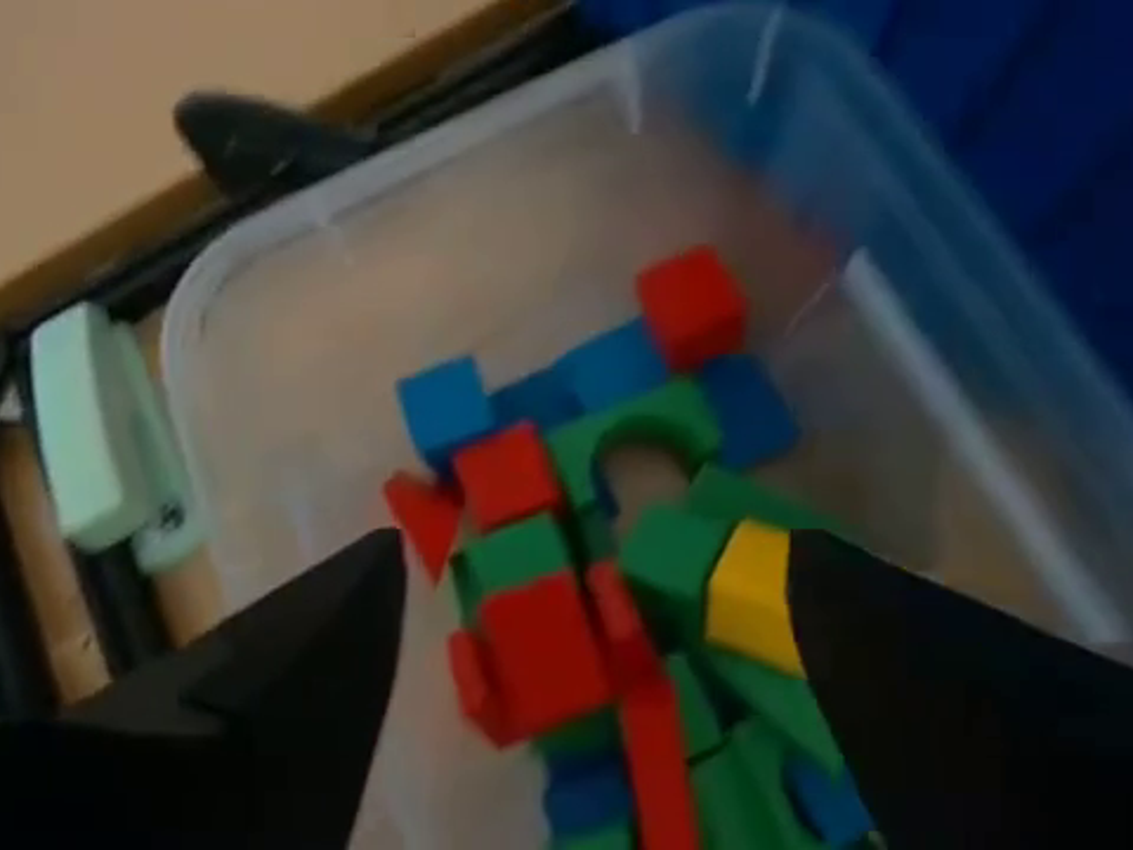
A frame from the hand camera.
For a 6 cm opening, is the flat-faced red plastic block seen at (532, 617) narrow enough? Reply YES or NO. YES
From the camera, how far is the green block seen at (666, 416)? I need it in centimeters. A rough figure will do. around 28 cm
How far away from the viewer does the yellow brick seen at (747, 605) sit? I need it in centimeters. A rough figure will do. around 23 cm
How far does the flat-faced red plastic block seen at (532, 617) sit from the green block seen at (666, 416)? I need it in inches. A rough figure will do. around 4 in
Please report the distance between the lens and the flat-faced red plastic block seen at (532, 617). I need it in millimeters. around 237 mm
